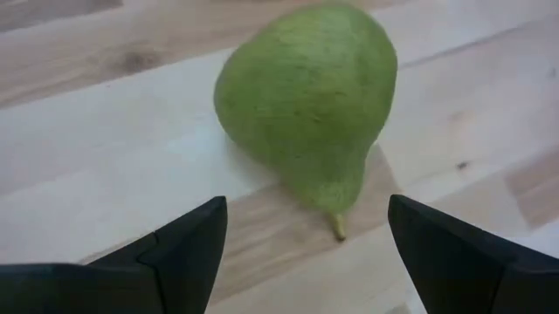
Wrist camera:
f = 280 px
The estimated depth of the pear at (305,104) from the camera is eleven centimetres.
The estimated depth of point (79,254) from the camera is fourteen centimetres.
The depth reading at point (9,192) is fourteen centimetres.
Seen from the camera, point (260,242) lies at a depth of fifteen centimetres.
